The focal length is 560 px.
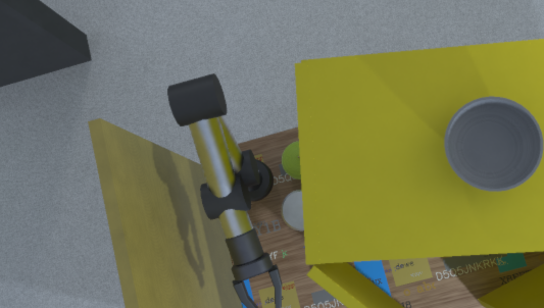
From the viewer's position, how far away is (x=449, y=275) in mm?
1106

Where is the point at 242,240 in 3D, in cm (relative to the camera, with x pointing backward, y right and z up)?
(-98.0, -5.1, -15.2)

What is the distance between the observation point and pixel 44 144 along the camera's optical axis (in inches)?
86.86

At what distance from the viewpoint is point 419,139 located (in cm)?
64.2

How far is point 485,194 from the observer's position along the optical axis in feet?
2.035

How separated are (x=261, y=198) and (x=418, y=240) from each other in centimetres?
58.2

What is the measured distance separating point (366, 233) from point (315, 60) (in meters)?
0.217

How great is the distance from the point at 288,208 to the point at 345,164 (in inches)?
19.96

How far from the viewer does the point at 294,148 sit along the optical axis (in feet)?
3.701

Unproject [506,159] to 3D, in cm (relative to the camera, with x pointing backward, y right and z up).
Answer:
(-61.8, 26.8, -0.6)

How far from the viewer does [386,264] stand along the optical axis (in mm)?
1130

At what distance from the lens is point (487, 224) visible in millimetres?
615

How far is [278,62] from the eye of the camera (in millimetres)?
2104

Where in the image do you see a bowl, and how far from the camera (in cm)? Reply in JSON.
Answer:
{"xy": [494, 144], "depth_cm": 62.3}

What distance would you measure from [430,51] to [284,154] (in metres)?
0.526
